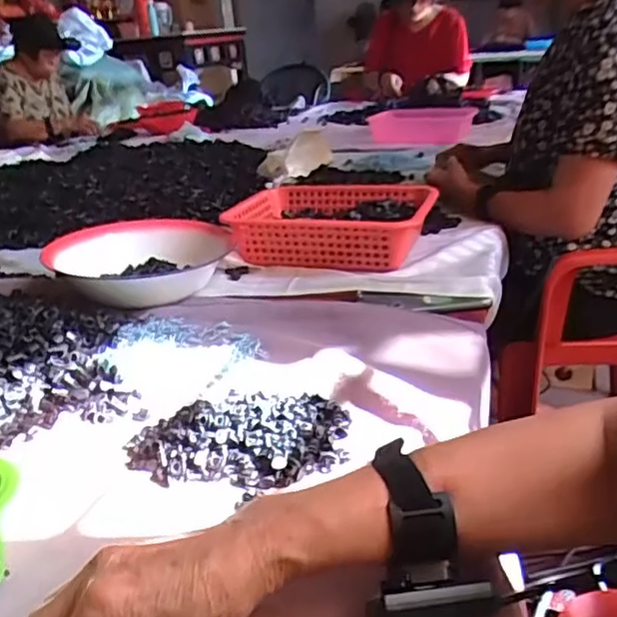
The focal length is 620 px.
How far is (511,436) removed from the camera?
1.204ft

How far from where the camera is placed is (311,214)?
116.9 cm

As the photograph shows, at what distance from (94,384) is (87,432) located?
0.191 ft

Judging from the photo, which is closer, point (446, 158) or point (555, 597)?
point (555, 597)

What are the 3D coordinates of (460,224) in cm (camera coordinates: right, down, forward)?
(28.0, -15.5, 113.9)

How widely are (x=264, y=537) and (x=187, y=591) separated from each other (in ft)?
0.15

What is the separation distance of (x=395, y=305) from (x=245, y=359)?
0.703ft

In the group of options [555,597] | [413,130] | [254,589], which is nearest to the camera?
[254,589]

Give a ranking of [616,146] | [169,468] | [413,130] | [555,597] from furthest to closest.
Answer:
[413,130], [616,146], [555,597], [169,468]

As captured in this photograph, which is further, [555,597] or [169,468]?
[555,597]

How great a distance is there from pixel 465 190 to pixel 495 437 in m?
0.95

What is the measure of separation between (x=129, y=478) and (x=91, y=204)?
34.94 inches

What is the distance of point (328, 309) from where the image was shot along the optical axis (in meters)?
0.75

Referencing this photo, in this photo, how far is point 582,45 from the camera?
1.01 metres

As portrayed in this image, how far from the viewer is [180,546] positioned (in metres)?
0.33

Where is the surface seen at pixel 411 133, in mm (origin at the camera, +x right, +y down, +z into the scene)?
(403, -684, 2416)

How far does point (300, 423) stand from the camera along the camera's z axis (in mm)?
541

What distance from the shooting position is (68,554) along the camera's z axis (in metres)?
0.44

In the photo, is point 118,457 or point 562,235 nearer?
point 118,457

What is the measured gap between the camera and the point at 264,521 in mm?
336

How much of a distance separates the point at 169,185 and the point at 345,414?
90.6cm

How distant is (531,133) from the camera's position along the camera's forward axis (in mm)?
1132

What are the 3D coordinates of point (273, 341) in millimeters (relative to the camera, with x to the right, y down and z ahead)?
(-41, 38, 712)
